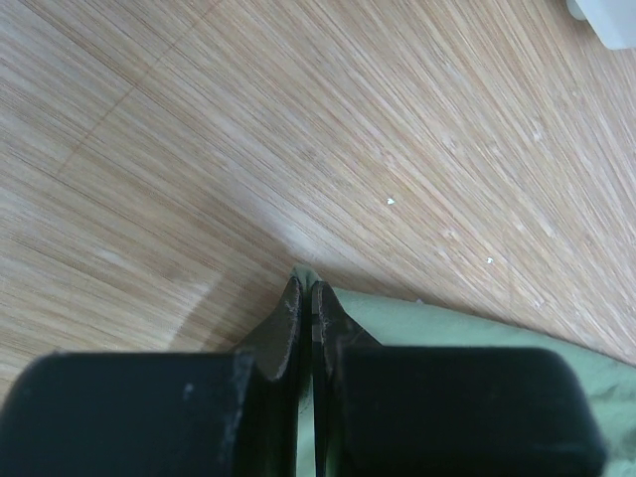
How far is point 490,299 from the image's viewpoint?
23.1 cm

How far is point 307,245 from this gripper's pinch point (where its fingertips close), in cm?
2.6

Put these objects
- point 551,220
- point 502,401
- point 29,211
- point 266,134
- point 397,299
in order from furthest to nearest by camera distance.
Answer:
point 551,220 > point 397,299 > point 266,134 > point 29,211 > point 502,401

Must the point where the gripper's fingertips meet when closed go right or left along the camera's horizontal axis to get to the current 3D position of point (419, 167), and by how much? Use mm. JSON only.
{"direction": "right", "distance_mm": 51}

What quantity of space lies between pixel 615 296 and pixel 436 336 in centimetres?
18.5

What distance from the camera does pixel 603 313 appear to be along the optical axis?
0.959 feet

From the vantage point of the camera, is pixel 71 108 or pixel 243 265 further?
pixel 243 265

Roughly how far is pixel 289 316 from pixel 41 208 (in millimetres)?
89

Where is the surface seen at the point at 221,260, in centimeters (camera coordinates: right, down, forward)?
(-3.9, 0.8, 15.5)

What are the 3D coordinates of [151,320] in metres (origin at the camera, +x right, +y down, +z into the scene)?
(-0.065, 0.031, 0.150)

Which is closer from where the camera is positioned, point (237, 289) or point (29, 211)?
point (29, 211)

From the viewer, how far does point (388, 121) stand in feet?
0.552

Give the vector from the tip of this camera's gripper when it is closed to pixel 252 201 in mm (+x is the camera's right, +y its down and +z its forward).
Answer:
(-23, -34, 4)

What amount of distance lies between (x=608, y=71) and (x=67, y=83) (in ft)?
0.867

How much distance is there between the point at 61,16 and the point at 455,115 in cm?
15.6

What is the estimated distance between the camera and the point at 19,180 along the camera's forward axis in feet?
0.393

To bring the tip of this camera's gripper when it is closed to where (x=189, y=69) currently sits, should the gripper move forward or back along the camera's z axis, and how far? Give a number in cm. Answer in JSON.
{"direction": "back", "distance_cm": 1.8}

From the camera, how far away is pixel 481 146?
19.4 cm

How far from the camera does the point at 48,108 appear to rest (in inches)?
4.64

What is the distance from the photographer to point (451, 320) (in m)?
0.212

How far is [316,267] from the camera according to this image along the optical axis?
0.174 metres

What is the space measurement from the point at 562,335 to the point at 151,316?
0.274 meters

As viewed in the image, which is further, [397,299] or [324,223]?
[397,299]

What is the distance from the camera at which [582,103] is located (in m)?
0.217

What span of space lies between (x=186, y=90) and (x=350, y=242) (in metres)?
0.091

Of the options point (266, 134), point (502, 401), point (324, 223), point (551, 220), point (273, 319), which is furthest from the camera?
point (551, 220)

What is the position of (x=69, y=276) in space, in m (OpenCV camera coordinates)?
(-0.086, 0.012, 0.133)
